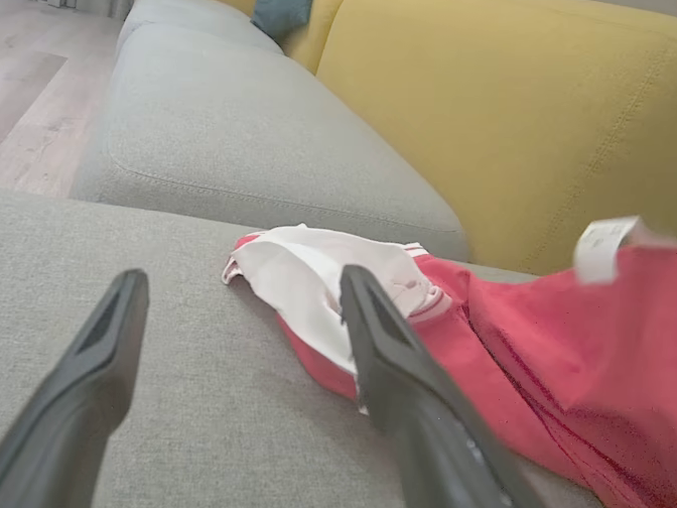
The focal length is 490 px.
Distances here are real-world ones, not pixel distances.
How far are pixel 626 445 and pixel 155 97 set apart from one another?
28.26 inches

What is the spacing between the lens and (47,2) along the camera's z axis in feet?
9.477

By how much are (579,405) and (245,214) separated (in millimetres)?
423

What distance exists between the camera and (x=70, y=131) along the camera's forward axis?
53.09 inches

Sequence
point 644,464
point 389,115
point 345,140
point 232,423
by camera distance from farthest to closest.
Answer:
point 389,115 → point 345,140 → point 644,464 → point 232,423

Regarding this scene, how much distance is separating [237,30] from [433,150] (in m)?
1.025

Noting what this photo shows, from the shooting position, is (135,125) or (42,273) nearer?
(42,273)

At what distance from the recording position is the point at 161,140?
610mm

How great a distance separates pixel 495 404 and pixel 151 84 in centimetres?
75.3

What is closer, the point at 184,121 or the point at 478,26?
the point at 184,121

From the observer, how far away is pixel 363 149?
33.46 inches

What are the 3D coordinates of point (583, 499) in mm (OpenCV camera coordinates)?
(131, 133, 295)

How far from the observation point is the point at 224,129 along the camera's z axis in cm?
68.7

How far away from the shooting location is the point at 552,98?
739mm

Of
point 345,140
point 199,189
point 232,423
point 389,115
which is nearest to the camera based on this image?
point 232,423

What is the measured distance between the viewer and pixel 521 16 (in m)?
0.855

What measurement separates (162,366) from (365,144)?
2.325 ft

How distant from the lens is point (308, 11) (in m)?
1.692

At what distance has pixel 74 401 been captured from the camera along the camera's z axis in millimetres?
67

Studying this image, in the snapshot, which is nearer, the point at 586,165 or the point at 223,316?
the point at 223,316

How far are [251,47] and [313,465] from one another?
1382mm

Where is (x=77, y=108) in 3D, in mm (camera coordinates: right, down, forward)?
(-875, -495, 1522)

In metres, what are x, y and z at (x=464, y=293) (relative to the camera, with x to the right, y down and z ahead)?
(0.084, 0.027, 0.358)
